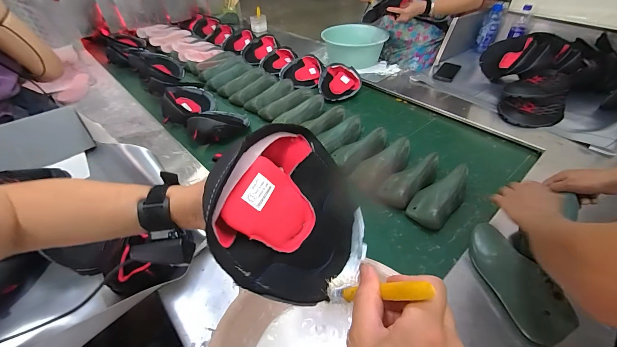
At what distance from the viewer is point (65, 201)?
329 millimetres

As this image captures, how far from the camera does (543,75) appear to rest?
3.410ft

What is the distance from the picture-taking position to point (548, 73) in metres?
1.031

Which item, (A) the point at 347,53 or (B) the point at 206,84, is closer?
(B) the point at 206,84

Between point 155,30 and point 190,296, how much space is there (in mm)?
1899

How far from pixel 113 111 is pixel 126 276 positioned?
0.869 metres

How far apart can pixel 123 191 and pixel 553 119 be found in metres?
1.257

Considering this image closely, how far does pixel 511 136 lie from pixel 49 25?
86.89 inches

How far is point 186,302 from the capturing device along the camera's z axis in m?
0.519

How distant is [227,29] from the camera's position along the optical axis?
1.806 meters

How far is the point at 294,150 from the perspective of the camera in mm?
354

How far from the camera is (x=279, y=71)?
4.533 ft

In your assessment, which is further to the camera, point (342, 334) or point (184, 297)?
point (184, 297)

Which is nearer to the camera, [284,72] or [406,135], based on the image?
[406,135]

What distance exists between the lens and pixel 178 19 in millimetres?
1990

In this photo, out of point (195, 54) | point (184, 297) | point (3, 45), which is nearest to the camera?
point (184, 297)

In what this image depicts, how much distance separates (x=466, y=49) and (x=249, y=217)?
1.632 meters

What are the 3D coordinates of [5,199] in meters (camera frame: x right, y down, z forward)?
(-0.329, 0.028, 0.312)

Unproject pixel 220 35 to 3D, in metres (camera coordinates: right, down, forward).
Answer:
(-0.541, -0.849, 1.768)

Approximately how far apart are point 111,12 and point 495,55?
2.128m

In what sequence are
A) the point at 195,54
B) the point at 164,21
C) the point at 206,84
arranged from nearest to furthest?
the point at 206,84
the point at 195,54
the point at 164,21

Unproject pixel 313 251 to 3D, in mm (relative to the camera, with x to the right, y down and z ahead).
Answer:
(6, 92, 342)

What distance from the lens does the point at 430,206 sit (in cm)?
68.2
